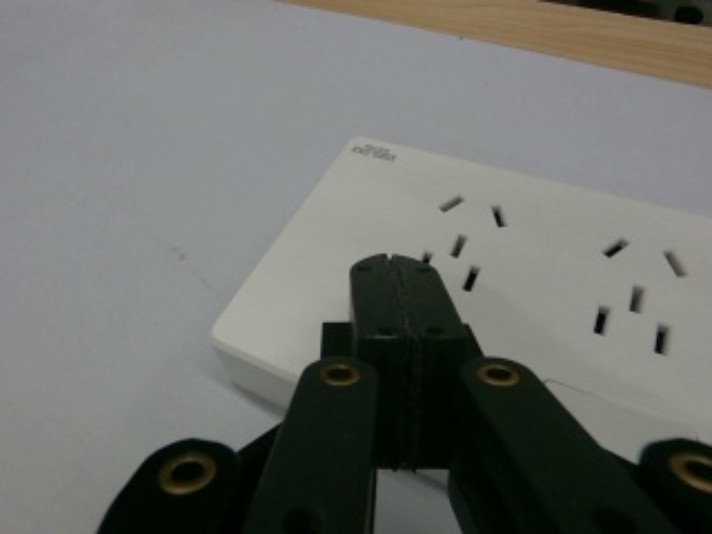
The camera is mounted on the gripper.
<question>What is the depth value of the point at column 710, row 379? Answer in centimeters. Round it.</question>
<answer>10</answer>
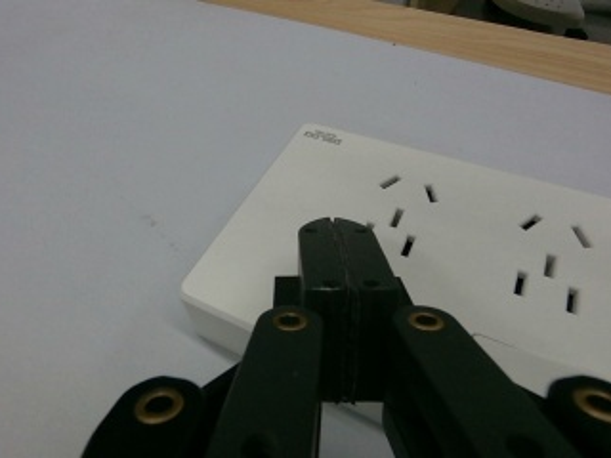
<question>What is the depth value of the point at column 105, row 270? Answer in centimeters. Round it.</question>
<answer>15</answer>
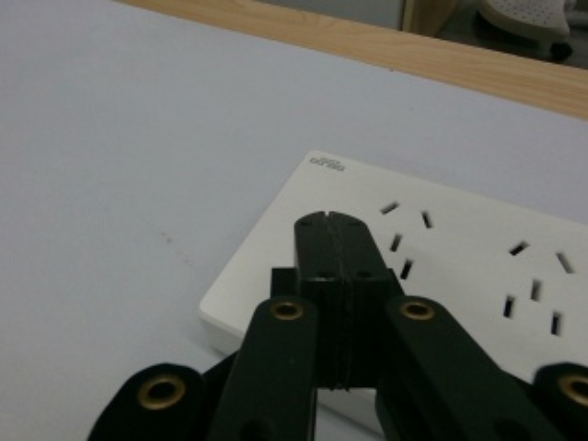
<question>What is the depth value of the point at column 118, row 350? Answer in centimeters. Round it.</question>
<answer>14</answer>
